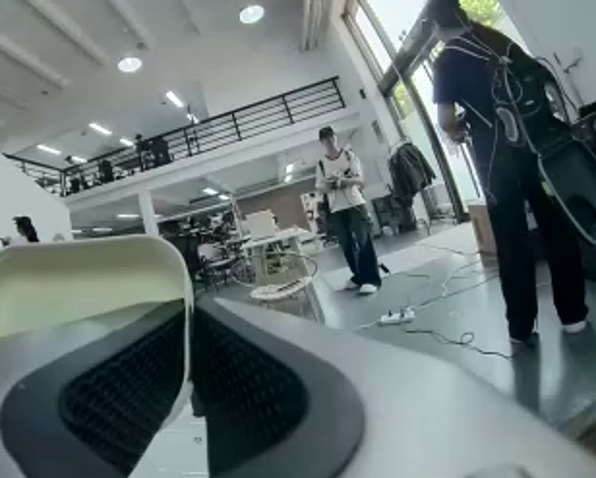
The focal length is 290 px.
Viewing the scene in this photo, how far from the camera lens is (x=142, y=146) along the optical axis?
621.2cm

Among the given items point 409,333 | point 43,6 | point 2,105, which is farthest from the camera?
point 2,105

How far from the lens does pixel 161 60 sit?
5701 mm

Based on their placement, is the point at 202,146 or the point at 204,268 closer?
the point at 204,268

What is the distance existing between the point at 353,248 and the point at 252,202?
22.366 ft

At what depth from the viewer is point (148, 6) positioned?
4204mm

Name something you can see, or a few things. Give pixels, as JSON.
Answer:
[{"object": "dish", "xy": [64, 291]}]

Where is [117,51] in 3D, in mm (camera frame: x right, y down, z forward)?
(-4184, -4486, 5112)

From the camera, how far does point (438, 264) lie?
10.033ft

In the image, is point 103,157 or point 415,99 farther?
point 103,157

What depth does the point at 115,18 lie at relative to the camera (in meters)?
4.135

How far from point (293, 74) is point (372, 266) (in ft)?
16.527

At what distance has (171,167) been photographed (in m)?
5.809

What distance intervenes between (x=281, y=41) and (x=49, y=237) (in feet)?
21.296

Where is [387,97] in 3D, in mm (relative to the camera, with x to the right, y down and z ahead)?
(1769, -2431, 5112)

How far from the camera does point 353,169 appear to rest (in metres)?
2.769

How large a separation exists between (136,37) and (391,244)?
22.582ft

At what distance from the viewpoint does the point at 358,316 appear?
2.405m
